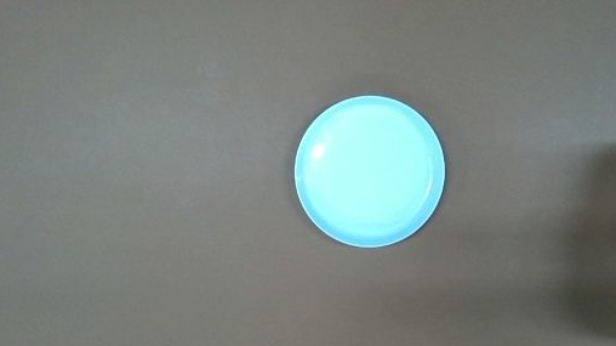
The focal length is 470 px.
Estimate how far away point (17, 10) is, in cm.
57.6
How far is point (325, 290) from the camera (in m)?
0.62
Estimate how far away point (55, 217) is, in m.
0.61
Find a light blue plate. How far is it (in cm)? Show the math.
Pixel: (368, 163)
Endpoints: (369, 96), (369, 247)
Apparent span = 247 - 96 = 151 px
True span ≈ 18.5 cm
Depth = focal length × true span / apparent span = 470 × 18.5 / 151 = 57.6 cm
